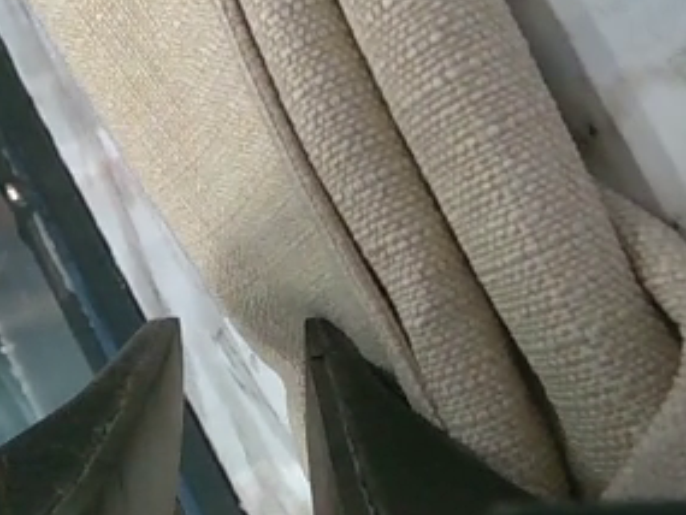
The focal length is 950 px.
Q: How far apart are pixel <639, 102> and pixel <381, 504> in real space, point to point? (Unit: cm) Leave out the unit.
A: 4.1
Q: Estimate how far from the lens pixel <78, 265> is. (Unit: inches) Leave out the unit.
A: 14.4
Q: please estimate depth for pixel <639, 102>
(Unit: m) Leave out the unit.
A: 0.083
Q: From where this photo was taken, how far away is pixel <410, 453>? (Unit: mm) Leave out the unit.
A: 92
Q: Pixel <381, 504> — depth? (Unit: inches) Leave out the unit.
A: 3.1
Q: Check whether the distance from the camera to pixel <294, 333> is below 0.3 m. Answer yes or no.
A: yes
